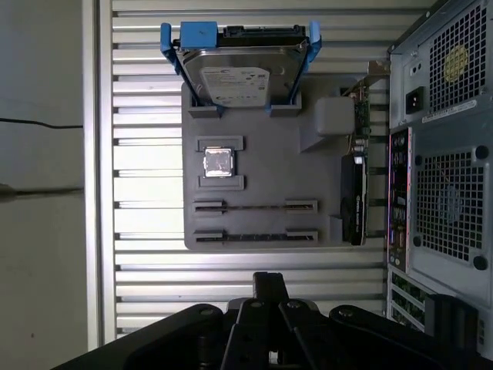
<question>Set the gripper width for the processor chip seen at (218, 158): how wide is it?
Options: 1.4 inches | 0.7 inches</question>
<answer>1.4 inches</answer>
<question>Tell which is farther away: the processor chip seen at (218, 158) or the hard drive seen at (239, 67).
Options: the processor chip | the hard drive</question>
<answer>the processor chip</answer>
